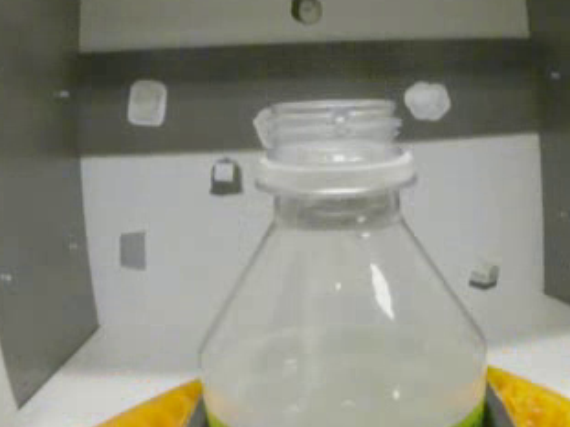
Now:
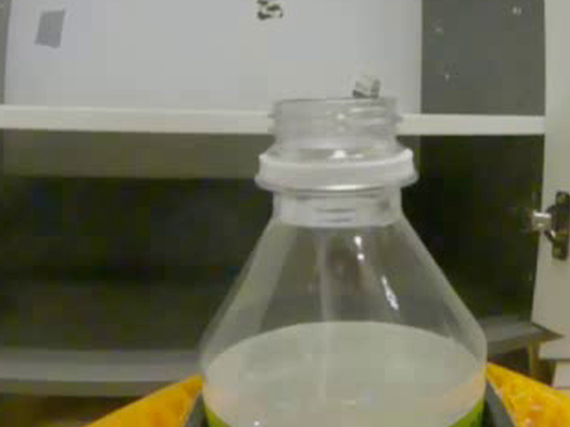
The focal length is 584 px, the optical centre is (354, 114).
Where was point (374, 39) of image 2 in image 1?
[491, 225]
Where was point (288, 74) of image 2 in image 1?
hidden
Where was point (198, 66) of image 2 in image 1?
hidden
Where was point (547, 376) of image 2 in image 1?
out of view
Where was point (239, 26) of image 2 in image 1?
hidden
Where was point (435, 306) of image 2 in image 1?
on the gripper
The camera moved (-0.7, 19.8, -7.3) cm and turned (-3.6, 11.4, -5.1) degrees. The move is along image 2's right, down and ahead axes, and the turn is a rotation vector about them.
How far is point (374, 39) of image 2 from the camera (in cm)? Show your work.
Match in image 1: (491, 225)
Lens distortion: too large to triangulate
Depth: about 69.6 cm
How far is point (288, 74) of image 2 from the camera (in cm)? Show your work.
Match in image 1: hidden, so can't triangulate
Depth: about 65.5 cm
